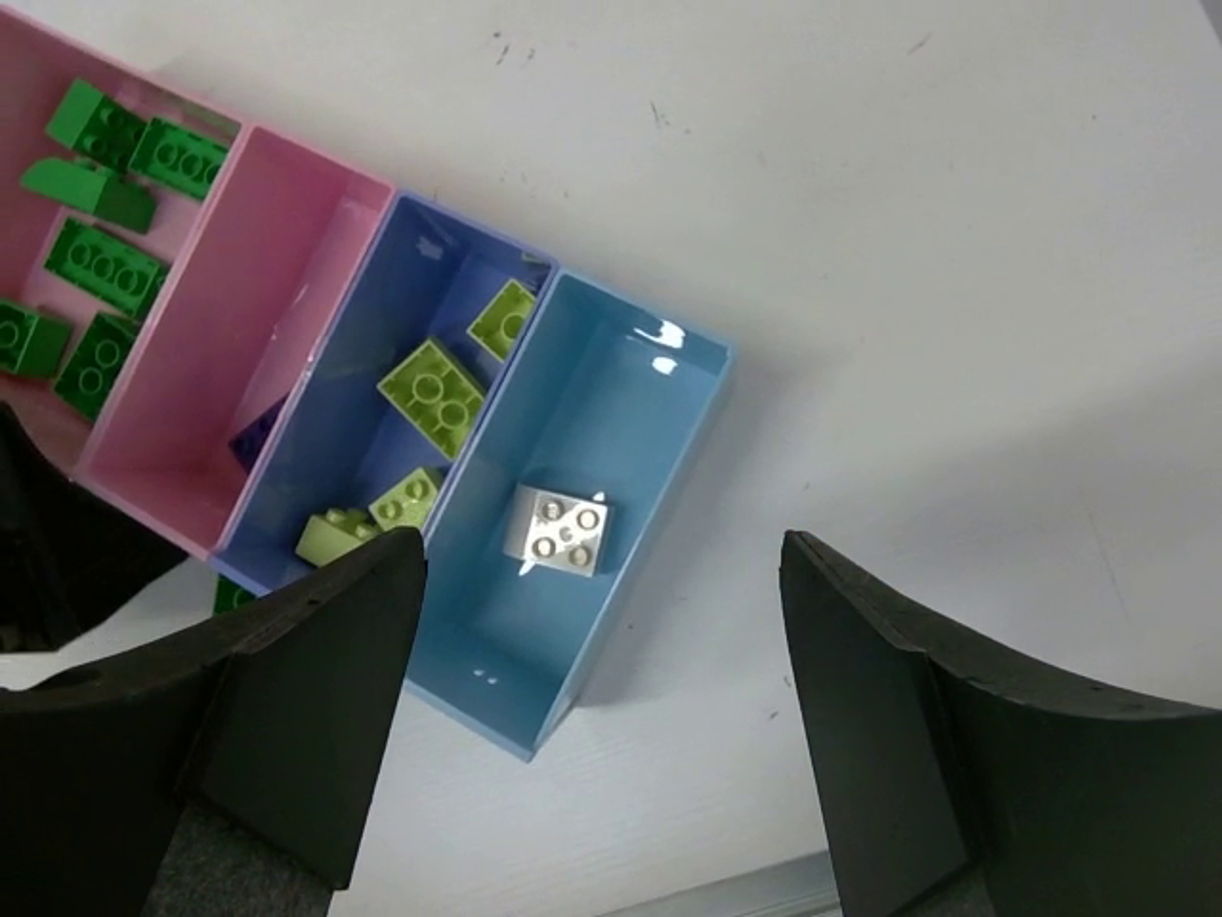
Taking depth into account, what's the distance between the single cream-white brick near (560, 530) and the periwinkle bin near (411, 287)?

12.4 centimetres

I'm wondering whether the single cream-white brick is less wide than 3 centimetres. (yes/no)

No

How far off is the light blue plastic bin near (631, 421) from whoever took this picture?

33.9 centimetres

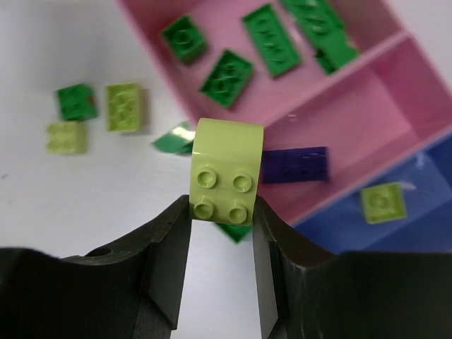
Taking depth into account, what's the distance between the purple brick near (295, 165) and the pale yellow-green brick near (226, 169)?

14.6 centimetres

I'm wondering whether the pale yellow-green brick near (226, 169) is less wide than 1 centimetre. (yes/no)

No

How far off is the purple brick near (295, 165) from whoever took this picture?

25.7 centimetres

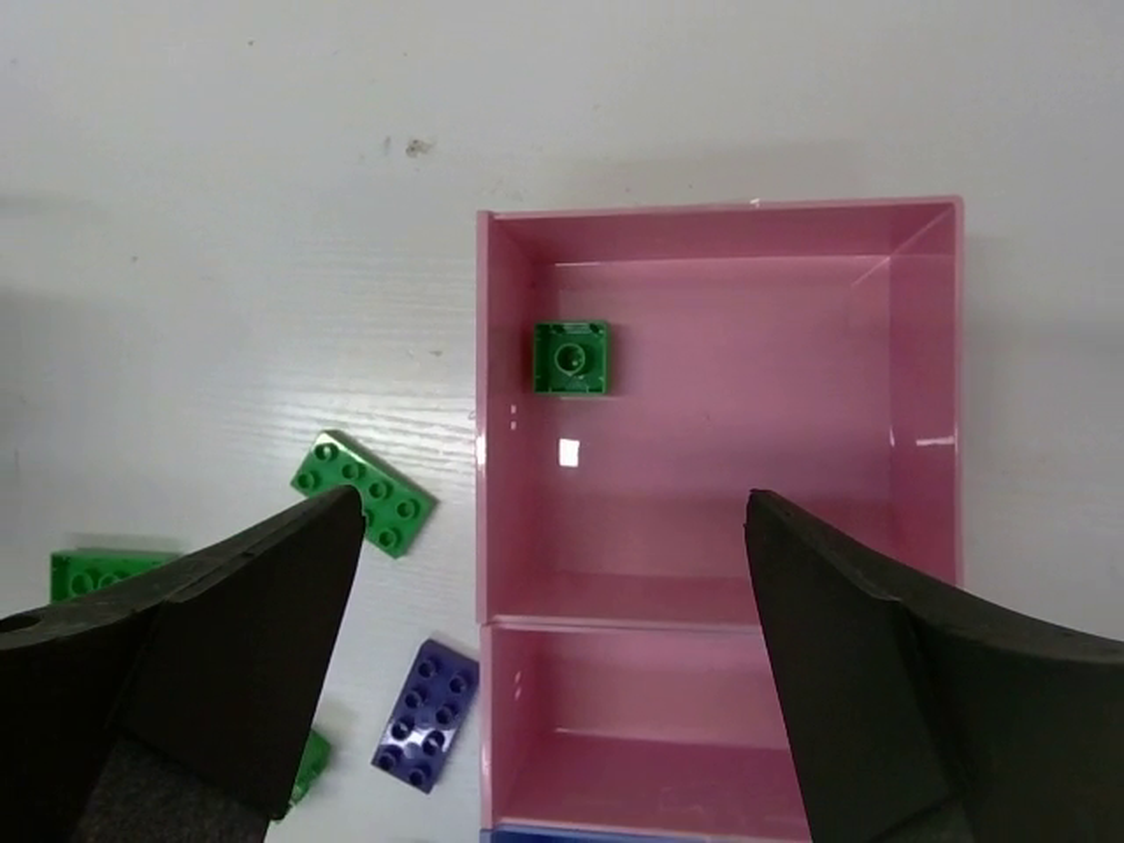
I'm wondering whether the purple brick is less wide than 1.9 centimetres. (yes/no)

No

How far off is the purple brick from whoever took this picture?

31.8 centimetres

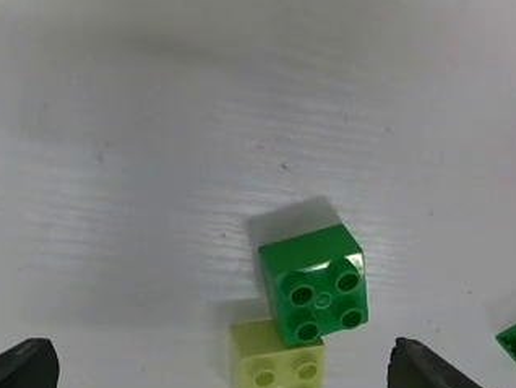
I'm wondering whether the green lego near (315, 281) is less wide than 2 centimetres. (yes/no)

No

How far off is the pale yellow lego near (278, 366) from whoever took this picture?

22.8 centimetres

